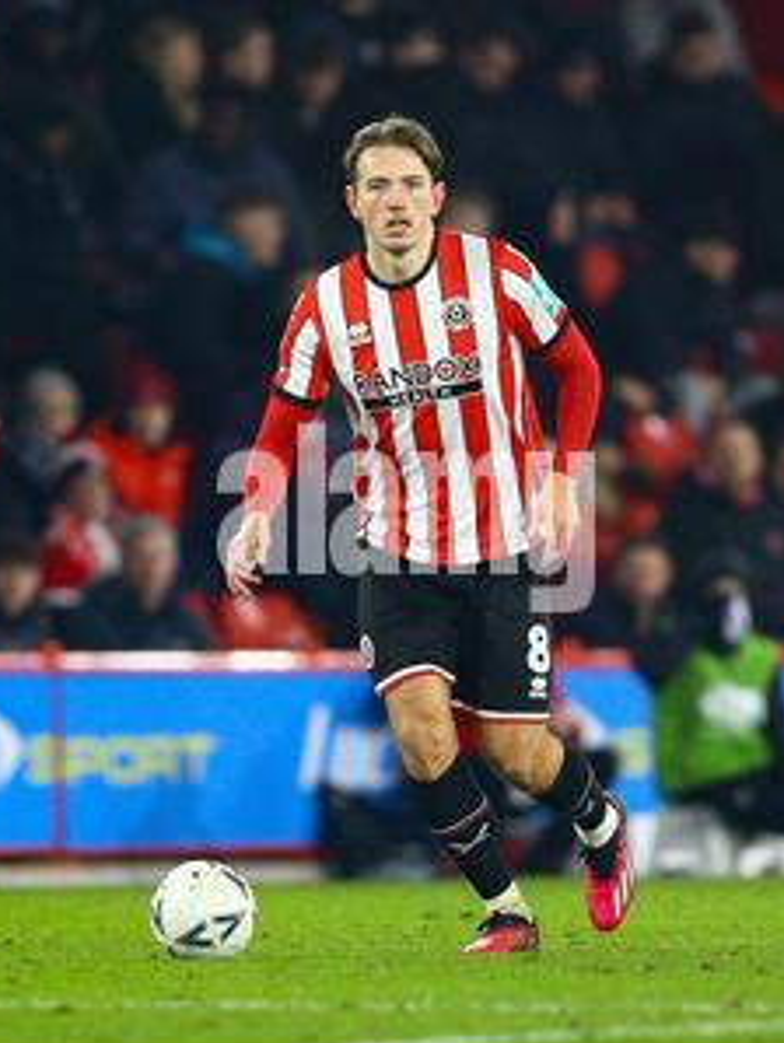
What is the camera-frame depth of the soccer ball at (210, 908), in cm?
991.4
